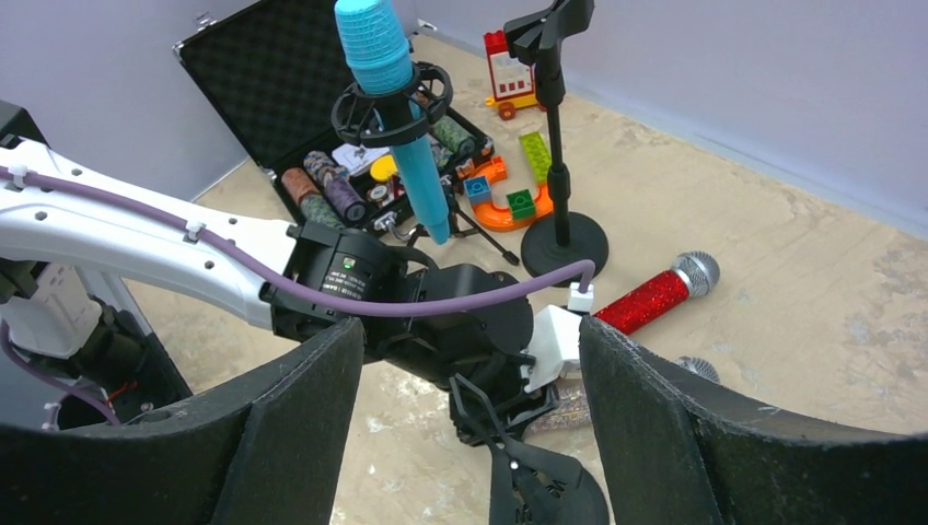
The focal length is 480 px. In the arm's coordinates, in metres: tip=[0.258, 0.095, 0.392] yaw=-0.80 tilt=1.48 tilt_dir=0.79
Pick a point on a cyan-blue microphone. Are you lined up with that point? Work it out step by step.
Cyan-blue microphone: pixel (375, 44)
Spot straight below the gripper: (511, 452)
Error right in the picture ~ -0.064 m
Error up in the picture ~ 0.240 m
Picture right, in the arm's axes = (cos(yaw), sin(yaw)) = (cos(-0.80), sin(-0.80)) = (0.697, -0.717)
Picture up, in the arm's axes = (-sin(yaw), cos(yaw)) = (0.717, 0.697)
Move = error right * picture right + error up * picture up = -0.064 * (0.697, -0.717) + 0.240 * (0.717, 0.697) = (0.127, 0.213) m
New position = tip + move = (0.258, 0.095) + (0.127, 0.213) = (0.385, 0.308) m
Distance to move = sqrt(0.127**2 + 0.213**2) = 0.248 m
Lined up (within 0.02 m)? 0.248 >= 0.02, so no
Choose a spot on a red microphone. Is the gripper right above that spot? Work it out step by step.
Red microphone: pixel (687, 281)
Spot straight below the gripper: (511, 452)
Error right in the picture ~ 0.176 m
Error up in the picture ~ 0.234 m
Picture right, in the arm's axes = (cos(yaw), sin(yaw)) = (cos(-0.80), sin(-0.80)) = (0.697, -0.717)
Picture up, in the arm's axes = (-sin(yaw), cos(yaw)) = (0.717, 0.697)
Move = error right * picture right + error up * picture up = 0.176 * (0.697, -0.717) + 0.234 * (0.717, 0.697) = (0.290, 0.037) m
New position = tip + move = (0.258, 0.095) + (0.290, 0.037) = (0.548, 0.132) m
Distance to move = sqrt(0.290**2 + 0.037**2) = 0.292 m
Lined up (within 0.02 m)? 0.292 >= 0.02, so no
